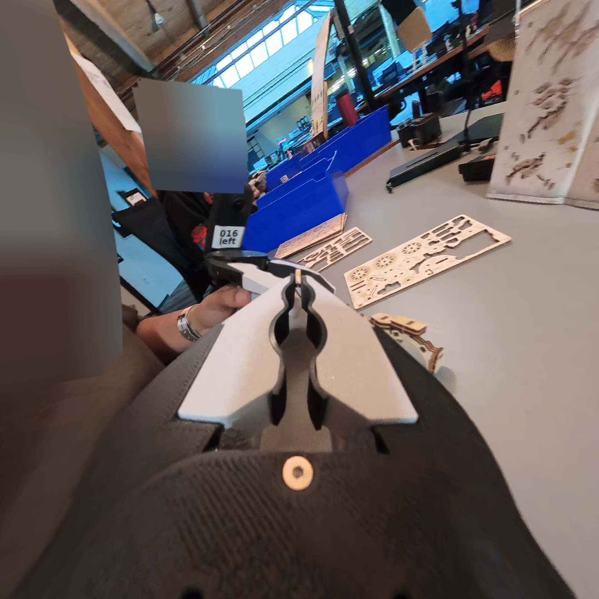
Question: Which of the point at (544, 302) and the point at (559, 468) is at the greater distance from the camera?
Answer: The point at (544, 302).

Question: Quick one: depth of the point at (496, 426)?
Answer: 146 mm.

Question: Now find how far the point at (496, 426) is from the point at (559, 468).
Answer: 28 mm.

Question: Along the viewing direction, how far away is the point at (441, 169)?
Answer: 470 mm.

